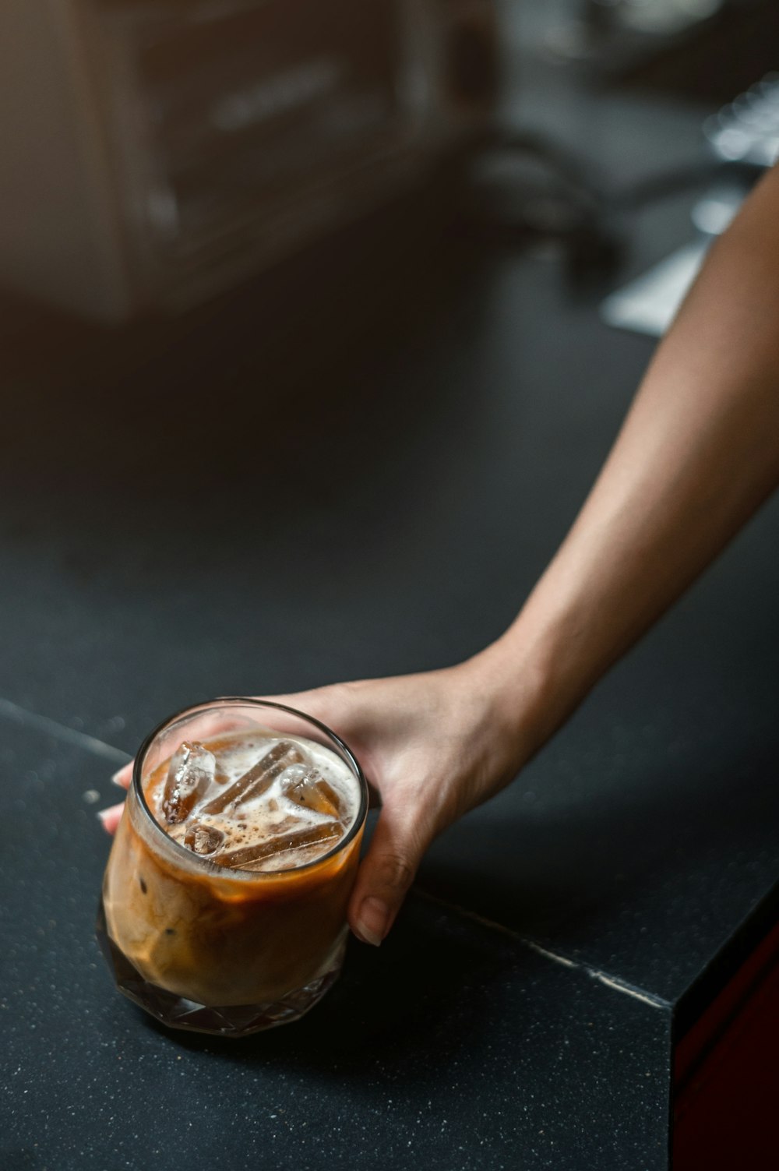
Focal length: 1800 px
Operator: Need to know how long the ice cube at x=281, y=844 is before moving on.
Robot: ~1.6 inches
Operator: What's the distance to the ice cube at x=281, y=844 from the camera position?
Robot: ~22.2 inches
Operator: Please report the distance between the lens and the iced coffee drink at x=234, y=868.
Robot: ~21.6 inches
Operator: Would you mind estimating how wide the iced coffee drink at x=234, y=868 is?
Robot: ~3.0 inches
